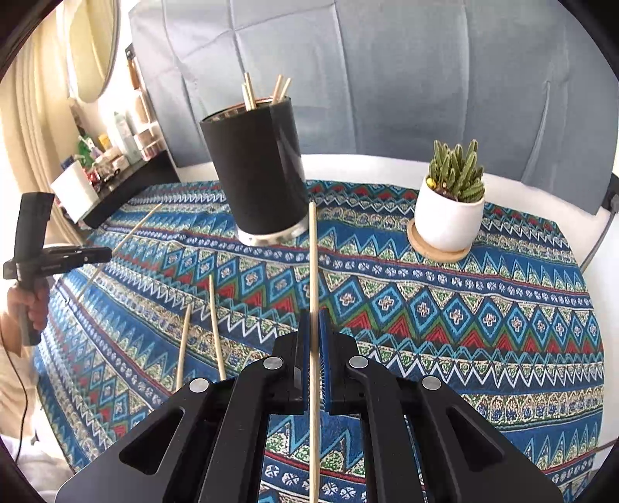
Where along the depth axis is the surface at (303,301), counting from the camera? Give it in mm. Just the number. 227
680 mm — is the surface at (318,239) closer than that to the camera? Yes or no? yes
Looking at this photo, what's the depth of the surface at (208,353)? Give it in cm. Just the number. 20.2
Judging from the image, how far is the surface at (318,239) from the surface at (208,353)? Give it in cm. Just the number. 17.6
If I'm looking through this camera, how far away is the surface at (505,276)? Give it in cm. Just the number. 20.1
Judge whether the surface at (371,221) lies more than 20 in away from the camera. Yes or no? no
